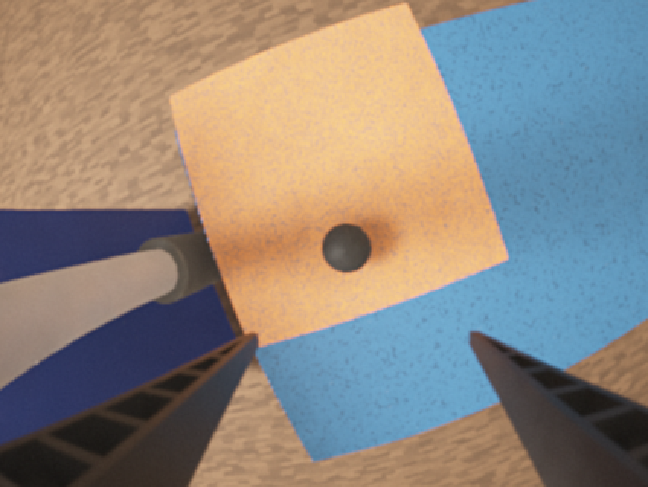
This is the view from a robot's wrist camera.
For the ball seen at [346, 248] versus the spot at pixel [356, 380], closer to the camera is the ball seen at [346, 248].
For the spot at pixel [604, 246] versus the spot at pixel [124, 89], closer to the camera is the spot at pixel [604, 246].
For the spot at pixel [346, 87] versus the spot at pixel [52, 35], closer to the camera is the spot at pixel [346, 87].
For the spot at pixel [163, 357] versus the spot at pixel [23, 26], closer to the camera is the spot at pixel [163, 357].
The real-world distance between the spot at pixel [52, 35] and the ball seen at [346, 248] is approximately 174.1 cm.
